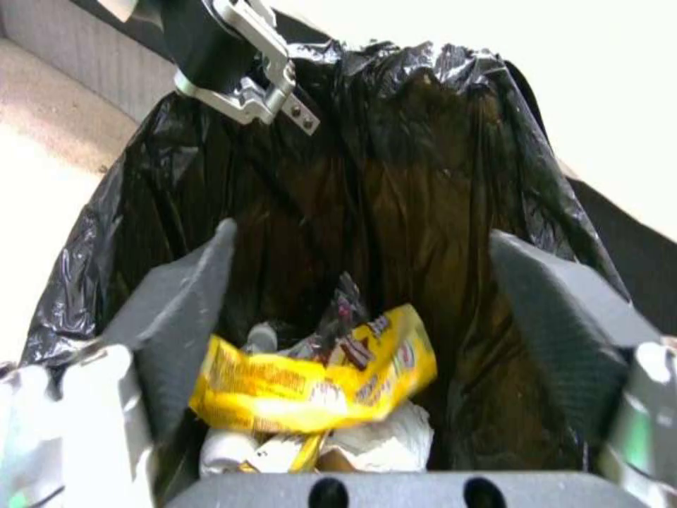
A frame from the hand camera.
The spot at pixel (616, 72) to the spot at pixel (514, 45), how far in inches? Leave out the unit.
=> 4.3
What distance separates the spot at pixel (591, 190) from the camera in inches? Leave out the unit.
=> 16.6
Please report the distance between the lens and the spot at pixel (642, 269). (in inches) Leave out the unit.
=> 17.9
Along the viewing direction, how far away is the spot at pixel (514, 45) in inches? Leave out the unit.
=> 14.8
